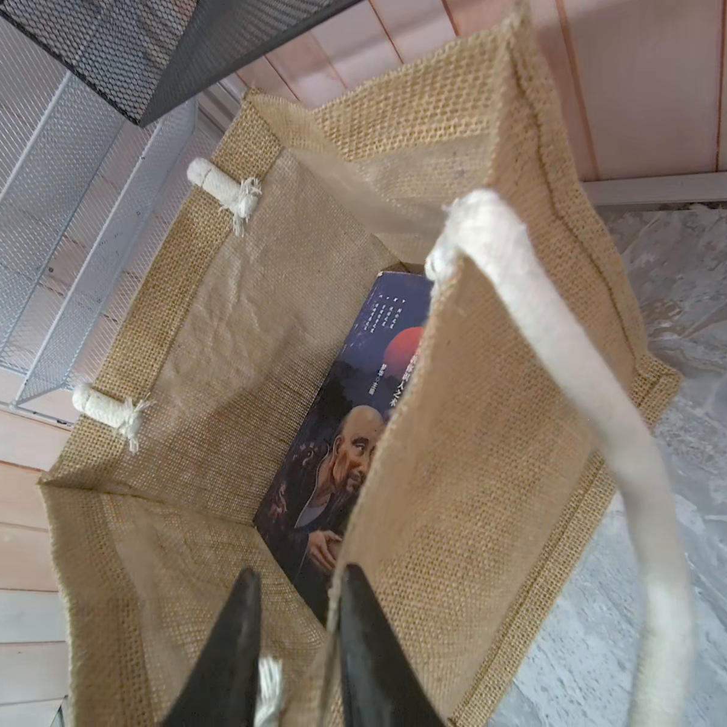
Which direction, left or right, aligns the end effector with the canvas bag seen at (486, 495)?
Right.
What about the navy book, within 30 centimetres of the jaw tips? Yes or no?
Yes.
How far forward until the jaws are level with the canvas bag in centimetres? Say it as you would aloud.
Seven centimetres.
